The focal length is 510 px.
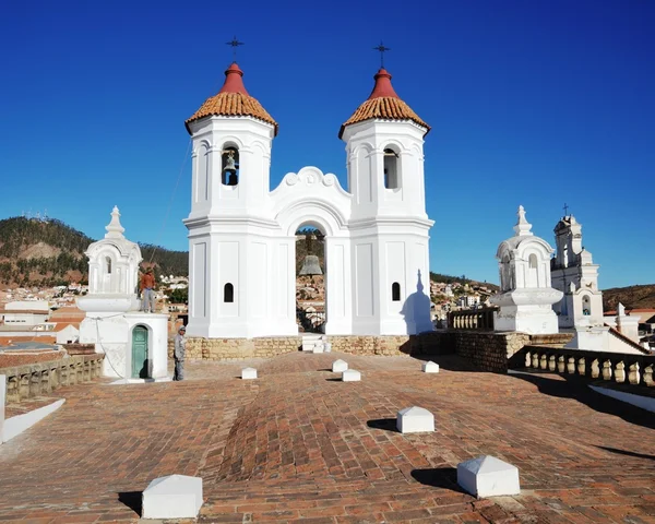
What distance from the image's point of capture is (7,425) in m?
7.12

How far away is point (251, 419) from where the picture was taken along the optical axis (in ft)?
23.4

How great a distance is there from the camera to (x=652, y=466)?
4.78 m

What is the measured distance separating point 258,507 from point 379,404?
10.2 feet

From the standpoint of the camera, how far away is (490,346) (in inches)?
537

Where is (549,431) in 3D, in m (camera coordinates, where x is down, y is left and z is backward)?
(2.21, -2.90, -6.61)

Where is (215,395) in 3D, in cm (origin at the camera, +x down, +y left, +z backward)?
(247, 207, -935)

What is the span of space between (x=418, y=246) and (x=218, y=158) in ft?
28.0

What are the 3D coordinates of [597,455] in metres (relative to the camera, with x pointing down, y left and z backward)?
(2.03, -2.84, -5.32)

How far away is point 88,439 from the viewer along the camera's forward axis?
731cm

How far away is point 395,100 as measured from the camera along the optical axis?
21.2 meters

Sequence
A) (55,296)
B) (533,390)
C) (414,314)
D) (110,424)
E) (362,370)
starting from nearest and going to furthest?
(110,424), (533,390), (362,370), (414,314), (55,296)

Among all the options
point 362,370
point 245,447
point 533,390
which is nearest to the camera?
point 245,447

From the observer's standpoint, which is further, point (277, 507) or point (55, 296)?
point (55, 296)

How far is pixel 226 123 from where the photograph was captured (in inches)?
779

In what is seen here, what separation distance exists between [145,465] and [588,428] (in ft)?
20.7

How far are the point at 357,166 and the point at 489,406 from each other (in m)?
13.6

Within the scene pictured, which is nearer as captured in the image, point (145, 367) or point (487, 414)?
point (487, 414)

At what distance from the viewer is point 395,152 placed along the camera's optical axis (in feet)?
67.8

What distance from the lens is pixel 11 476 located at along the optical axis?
18.6ft

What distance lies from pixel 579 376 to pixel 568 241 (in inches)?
826

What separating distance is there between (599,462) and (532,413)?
12.6ft

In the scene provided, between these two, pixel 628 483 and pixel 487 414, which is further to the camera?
pixel 487 414
